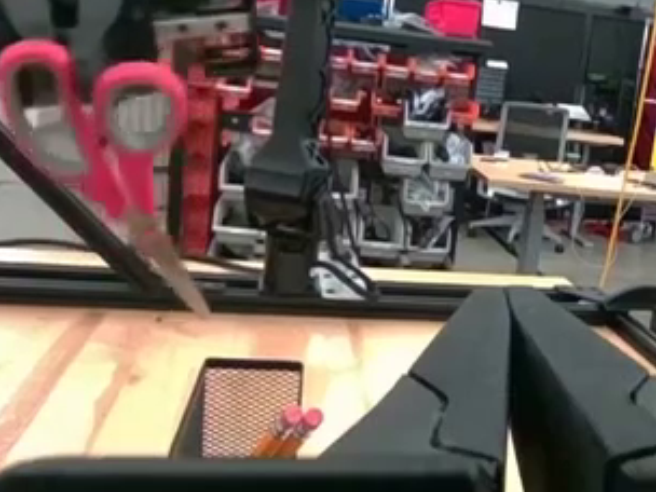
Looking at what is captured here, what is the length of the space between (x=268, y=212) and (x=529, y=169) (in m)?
2.07

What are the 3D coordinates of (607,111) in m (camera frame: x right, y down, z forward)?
(1.808, -0.872, 4.270)

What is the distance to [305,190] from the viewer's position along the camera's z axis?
27.24 inches

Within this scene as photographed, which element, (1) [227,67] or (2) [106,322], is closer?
(1) [227,67]

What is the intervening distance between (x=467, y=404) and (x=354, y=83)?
2.29 metres

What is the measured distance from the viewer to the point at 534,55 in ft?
13.76

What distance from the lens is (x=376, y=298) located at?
74.0cm

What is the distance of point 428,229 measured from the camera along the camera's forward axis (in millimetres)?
2362

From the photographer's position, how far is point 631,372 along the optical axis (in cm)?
7.1

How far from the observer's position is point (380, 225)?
2.35m

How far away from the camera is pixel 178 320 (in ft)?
2.31

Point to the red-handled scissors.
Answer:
(93, 128)

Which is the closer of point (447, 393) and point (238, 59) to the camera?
point (447, 393)

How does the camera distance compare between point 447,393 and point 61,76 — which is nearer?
point 447,393

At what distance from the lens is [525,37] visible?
4176mm

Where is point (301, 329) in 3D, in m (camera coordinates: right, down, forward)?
(-0.023, 0.079, 0.699)

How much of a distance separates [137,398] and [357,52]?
1.90 m

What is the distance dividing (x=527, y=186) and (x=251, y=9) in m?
2.14
